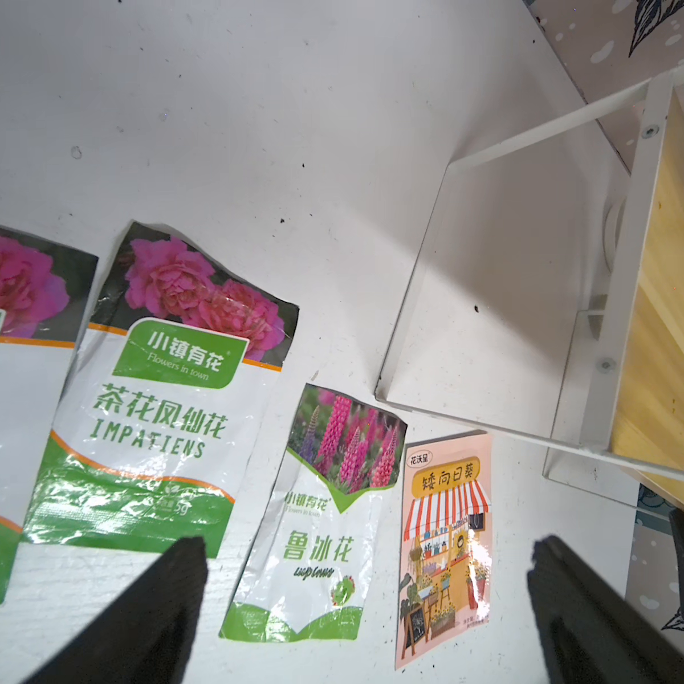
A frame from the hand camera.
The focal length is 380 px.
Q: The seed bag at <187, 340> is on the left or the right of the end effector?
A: Easy: left.
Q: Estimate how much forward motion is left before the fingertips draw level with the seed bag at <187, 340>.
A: About 12.0cm, forward only.
